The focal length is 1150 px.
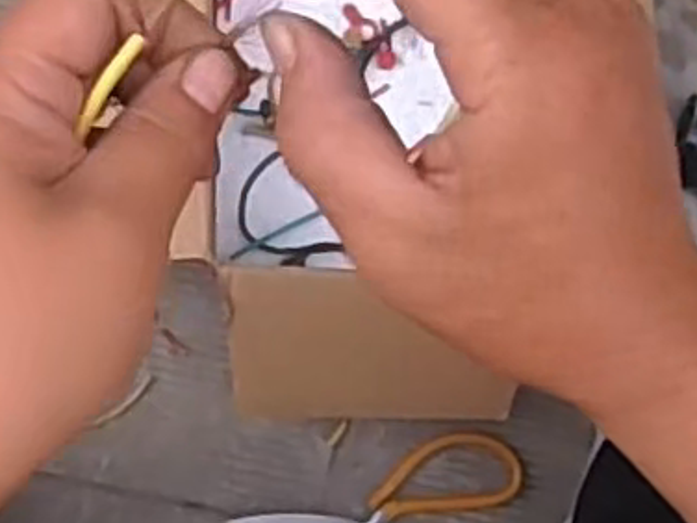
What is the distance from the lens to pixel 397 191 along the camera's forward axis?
0.814 feet

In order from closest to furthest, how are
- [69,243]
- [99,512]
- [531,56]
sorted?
[531,56], [69,243], [99,512]

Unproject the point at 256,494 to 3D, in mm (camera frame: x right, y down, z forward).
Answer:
(-62, 158, 774)

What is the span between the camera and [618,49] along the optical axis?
0.777ft

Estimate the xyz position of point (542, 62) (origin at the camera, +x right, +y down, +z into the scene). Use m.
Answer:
(0.038, -0.039, 0.226)

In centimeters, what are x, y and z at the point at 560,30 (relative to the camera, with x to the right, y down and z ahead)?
(4.2, -4.6, 22.9)

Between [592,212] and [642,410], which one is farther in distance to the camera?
[642,410]

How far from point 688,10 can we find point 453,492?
388 millimetres

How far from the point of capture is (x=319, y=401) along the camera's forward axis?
0.717 metres

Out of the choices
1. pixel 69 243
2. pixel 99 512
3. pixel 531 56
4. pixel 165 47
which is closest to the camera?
pixel 531 56

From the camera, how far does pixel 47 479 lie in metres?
0.762

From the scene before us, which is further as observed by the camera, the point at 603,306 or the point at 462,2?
the point at 603,306

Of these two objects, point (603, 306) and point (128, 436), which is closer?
point (603, 306)

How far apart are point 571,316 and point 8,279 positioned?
0.120m

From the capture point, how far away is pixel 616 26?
239mm

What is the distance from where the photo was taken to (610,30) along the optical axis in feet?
0.776

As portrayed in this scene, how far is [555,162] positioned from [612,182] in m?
0.015

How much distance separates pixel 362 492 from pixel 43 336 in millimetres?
557

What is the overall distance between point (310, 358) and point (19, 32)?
1.494 feet

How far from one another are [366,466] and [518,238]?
0.566m

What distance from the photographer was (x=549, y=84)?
22.6 centimetres

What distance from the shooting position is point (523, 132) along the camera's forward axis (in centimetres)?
22.9

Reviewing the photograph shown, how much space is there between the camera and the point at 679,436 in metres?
0.262
